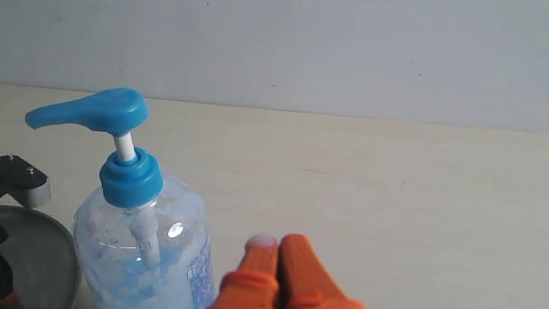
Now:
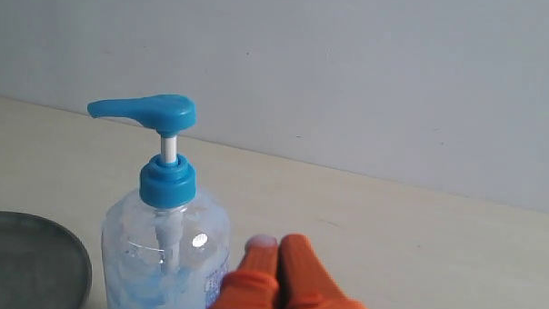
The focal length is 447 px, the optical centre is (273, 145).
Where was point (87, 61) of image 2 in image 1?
[38, 33]
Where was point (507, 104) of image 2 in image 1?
[481, 26]
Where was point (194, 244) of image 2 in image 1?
[171, 235]
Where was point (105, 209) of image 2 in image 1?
[85, 189]
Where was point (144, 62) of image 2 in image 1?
[99, 26]
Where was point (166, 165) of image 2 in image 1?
[126, 164]
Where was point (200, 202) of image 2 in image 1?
[169, 192]
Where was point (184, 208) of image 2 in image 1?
[154, 202]
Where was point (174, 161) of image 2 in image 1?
[133, 157]
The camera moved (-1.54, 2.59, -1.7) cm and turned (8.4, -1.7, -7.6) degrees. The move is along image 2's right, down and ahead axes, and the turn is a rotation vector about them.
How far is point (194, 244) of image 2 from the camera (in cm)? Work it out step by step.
In image 1: (171, 235)
Lens distortion: small
With the camera's turn undone = (171, 235) rotated by (-8.4, 1.7, 7.6) degrees = (165, 291)
Disparity in y = 291 - 244 = 47 px
Pixels from centre = 291 - 145 = 146 px
Depth = (focal length * move down - pixels from centre * move ahead) / disparity = (447 * 2.59 - 146 * (-1.7)) / 47 = (1157.73 - (-248.2)) / 47 = 1405.93 / 47 = 29.9 cm
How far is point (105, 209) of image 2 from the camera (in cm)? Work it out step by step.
In image 1: (85, 189)
Lens distortion: small
With the camera's turn undone = (85, 189) rotated by (-8.4, 1.7, 7.6) degrees = (88, 231)
Disparity in y = 231 - 209 = 22 px
Pixels from centre = 231 - 145 = 86 px
Depth = (focal length * move down - pixels from centre * move ahead) / disparity = (447 * 2.59 - 86 * (-1.7)) / 22 = (1157.73 - (-146.2)) / 22 = 1303.93 / 22 = 59.3 cm
